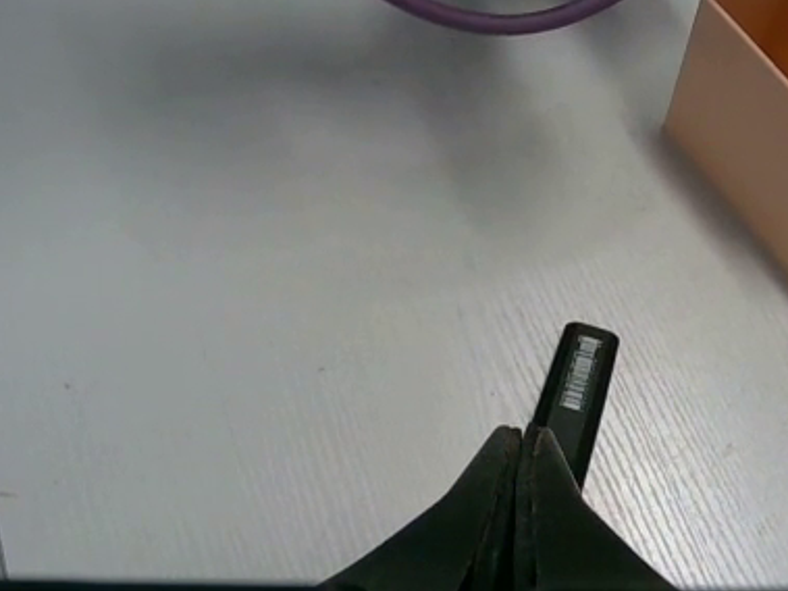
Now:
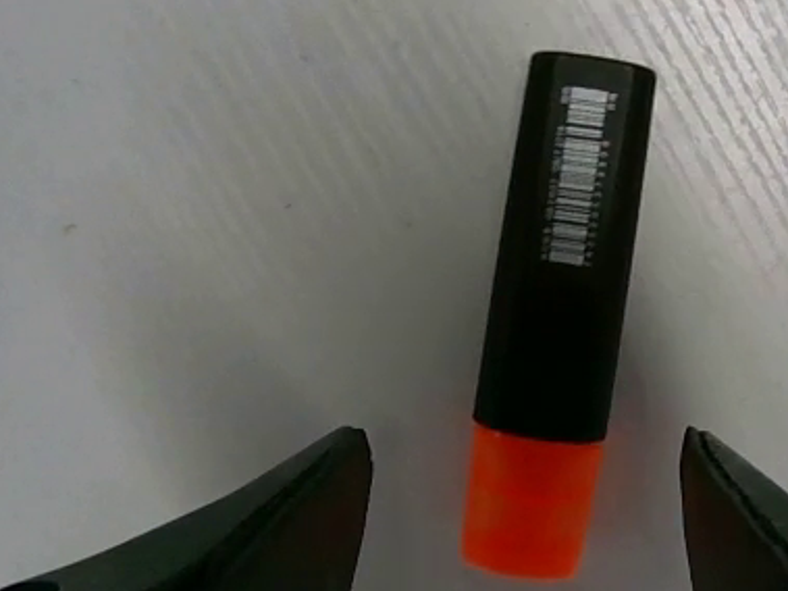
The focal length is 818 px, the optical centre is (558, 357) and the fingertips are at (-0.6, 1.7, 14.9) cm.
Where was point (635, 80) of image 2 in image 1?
[609, 339]
